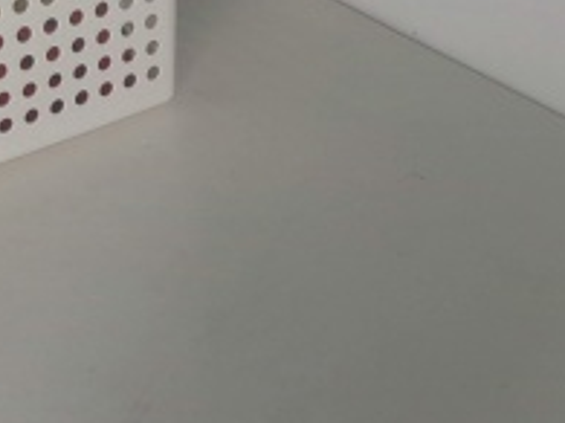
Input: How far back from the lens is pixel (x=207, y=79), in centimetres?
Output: The camera sees pixel (x=207, y=79) at a depth of 80.1 centimetres.
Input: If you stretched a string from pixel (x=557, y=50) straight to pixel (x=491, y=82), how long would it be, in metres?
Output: Straight-line distance, pixel (x=557, y=50) to pixel (x=491, y=82): 0.065 metres.
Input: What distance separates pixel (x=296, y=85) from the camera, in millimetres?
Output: The depth of pixel (x=296, y=85) is 797 millimetres.
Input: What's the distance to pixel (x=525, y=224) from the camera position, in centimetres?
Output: Looking through the camera, pixel (x=525, y=224) is about 67.5 centimetres away.
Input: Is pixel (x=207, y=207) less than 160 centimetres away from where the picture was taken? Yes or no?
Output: yes
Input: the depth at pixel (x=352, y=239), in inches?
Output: From the lens, pixel (x=352, y=239) is about 26.1 inches away.
